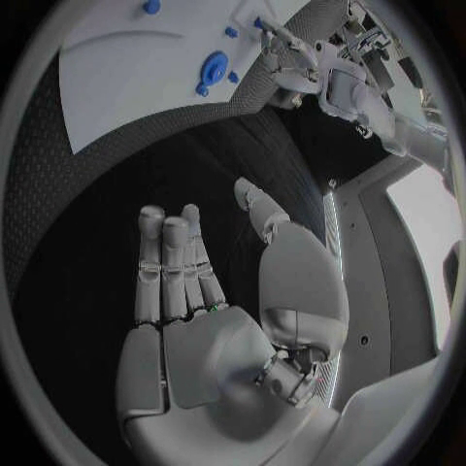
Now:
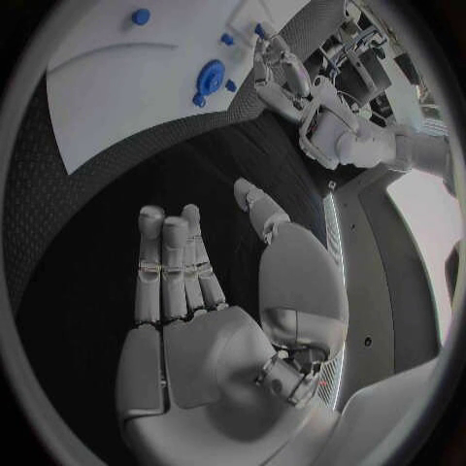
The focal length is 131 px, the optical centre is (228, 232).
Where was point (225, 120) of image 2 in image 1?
[227, 112]
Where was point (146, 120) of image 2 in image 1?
[150, 106]
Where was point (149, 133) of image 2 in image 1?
[153, 119]
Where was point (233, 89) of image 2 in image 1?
[235, 81]
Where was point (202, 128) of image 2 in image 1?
[204, 118]
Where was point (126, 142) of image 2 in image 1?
[130, 126]
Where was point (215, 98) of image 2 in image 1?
[217, 89]
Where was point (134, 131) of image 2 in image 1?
[138, 116]
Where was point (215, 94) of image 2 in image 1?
[217, 85]
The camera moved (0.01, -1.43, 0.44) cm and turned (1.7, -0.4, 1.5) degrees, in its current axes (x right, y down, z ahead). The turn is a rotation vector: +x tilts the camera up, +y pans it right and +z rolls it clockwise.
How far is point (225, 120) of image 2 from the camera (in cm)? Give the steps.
Same point in image 1: (227, 112)
Lens distortion: too large to triangulate
Depth by eye ≈ 40.0 cm
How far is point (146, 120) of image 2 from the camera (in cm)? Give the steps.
Same point in image 1: (150, 106)
Lens distortion: too large to triangulate
Depth by eye ≈ 14.7 cm
